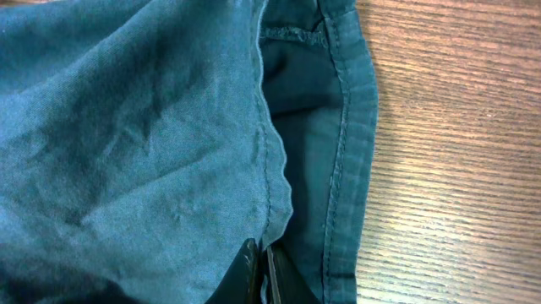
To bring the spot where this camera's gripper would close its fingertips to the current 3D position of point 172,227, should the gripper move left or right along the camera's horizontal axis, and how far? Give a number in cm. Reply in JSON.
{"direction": "left", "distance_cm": 3.9}

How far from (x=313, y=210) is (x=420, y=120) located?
0.178ft

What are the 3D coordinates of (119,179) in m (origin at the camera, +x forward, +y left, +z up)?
(0.115, 0.063, -0.012)

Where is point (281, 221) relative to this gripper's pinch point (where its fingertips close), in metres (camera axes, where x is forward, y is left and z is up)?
(0.012, -0.006, 0.007)

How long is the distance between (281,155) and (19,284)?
128 mm

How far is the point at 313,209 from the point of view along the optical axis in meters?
0.11

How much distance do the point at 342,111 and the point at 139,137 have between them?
0.276 ft

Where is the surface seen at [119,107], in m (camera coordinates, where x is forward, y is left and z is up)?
(0.116, 0.063, 0.019)

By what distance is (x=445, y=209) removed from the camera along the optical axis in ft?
0.34

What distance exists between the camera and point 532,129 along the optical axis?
0.333 feet

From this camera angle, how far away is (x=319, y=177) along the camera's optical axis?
0.352 feet

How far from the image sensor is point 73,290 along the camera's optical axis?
0.12m

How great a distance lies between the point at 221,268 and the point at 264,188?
0.04 meters

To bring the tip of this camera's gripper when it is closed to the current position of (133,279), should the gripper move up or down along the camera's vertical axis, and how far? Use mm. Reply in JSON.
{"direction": "down", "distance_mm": 19}

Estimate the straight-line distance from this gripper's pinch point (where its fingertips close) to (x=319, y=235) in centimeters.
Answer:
2.3

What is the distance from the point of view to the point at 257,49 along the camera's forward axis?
111 mm

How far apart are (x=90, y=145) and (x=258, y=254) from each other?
3.40 inches

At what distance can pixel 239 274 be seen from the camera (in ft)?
0.22

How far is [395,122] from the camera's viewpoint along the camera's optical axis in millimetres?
106

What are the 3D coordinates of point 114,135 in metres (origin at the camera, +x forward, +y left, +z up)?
(0.116, 0.065, 0.007)

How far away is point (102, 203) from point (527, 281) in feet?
0.55

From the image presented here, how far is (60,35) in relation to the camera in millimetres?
120
